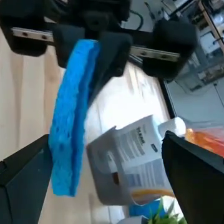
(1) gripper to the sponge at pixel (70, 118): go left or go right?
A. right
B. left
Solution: B.
